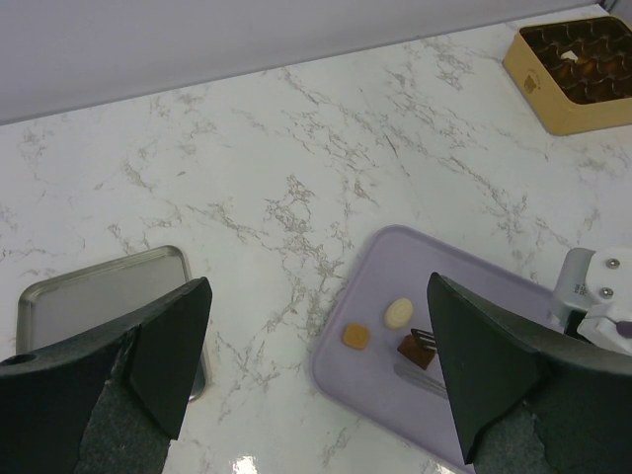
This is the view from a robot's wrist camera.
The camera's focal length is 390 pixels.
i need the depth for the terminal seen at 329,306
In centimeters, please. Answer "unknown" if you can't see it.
unknown

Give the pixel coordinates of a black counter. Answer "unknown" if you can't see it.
unknown

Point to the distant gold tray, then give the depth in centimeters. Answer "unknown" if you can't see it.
553,110, 54.8 cm

